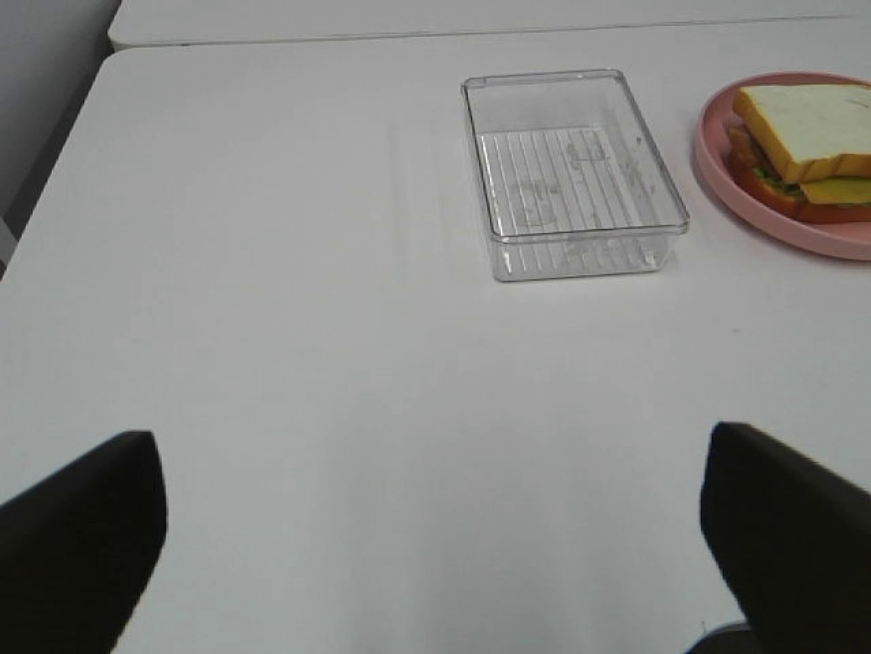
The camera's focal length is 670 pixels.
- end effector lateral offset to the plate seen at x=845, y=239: right 28.5 cm
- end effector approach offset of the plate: 33.8 cm
